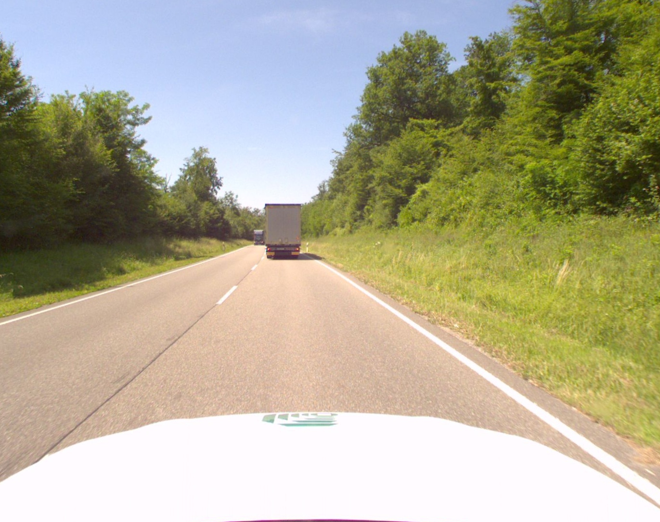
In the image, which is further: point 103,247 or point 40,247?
point 103,247

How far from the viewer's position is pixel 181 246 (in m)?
43.9

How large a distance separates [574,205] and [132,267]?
20.4 metres

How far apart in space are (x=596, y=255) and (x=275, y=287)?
8.64 m

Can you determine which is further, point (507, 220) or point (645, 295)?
point (507, 220)

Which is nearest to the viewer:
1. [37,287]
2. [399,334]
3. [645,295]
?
[399,334]

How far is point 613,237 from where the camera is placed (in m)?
13.1

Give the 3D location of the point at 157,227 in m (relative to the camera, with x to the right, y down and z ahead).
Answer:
(-18.53, -3.55, 48.17)

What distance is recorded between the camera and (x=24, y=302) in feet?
38.4

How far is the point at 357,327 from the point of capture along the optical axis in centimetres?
807

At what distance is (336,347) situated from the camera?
6.68m

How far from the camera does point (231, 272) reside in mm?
21550

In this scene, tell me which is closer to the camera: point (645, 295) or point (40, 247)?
point (645, 295)

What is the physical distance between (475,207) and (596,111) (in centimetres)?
1081

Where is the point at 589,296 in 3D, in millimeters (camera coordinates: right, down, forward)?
(4730, 623, 9083)

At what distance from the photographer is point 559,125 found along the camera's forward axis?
910 inches

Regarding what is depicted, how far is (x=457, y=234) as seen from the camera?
24.0m

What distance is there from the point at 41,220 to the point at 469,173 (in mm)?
24947

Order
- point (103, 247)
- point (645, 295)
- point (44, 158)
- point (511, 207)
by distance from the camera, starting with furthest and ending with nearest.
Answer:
1. point (103, 247)
2. point (44, 158)
3. point (511, 207)
4. point (645, 295)

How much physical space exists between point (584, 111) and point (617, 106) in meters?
1.13

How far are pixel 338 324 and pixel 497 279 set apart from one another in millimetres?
5372

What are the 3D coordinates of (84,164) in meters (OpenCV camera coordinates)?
(-14.38, -5.56, 25.92)

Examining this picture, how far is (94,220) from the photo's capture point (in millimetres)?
29144
